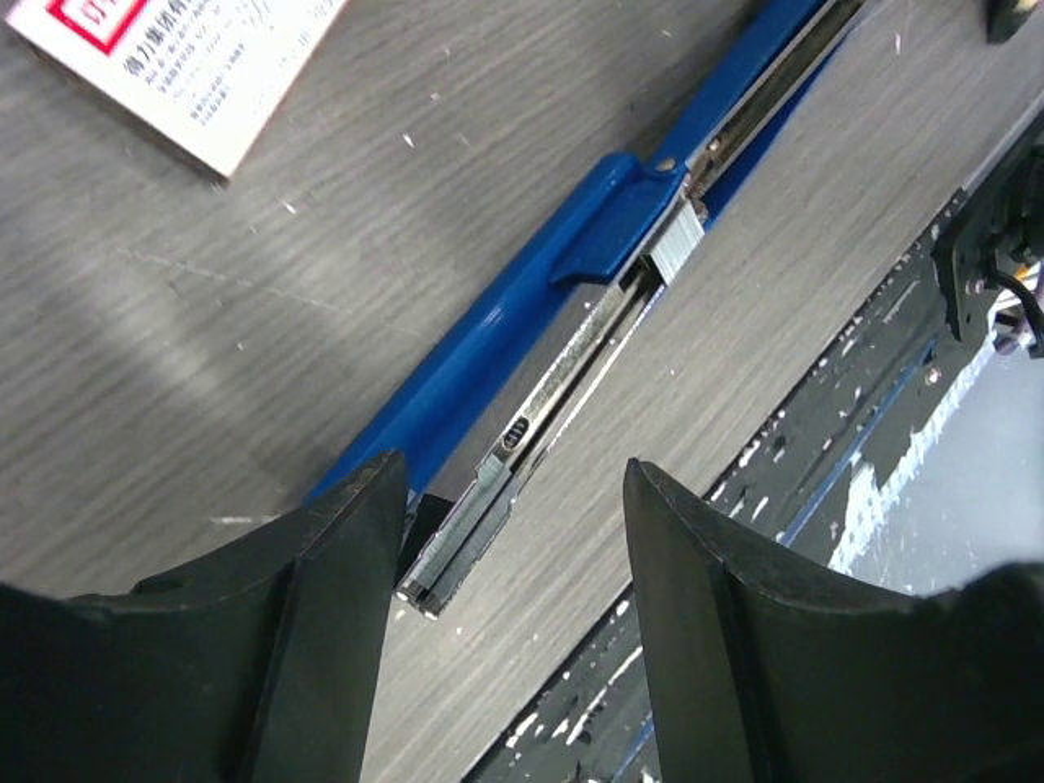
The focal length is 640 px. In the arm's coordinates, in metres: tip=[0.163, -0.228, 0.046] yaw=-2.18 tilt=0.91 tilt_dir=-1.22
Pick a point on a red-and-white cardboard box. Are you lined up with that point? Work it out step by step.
Red-and-white cardboard box: at (204, 69)
Spot straight below the gripper: (498, 461)
Gap right in the picture ≈ -0.058 m
Gap up in the picture ≈ 0.079 m
Picture right, in the arm's axes = (cos(yaw), sin(yaw)) = (cos(-2.18), sin(-2.18)) = (-0.572, -0.820)
Picture up, in the arm's axes = (-sin(yaw), cos(yaw)) = (0.820, -0.572)
Move = gap right × picture right + gap up × picture up = -0.058 × (-0.572, -0.820) + 0.079 × (0.820, -0.572) = (0.098, 0.002) m
New position = tip + move = (0.163, -0.228) + (0.098, 0.002) = (0.261, -0.226) m
Distance to move = √(0.098² + 0.002²) = 0.098 m
Lined up (within 0.02 m)? 0.098 ≥ 0.02, so no
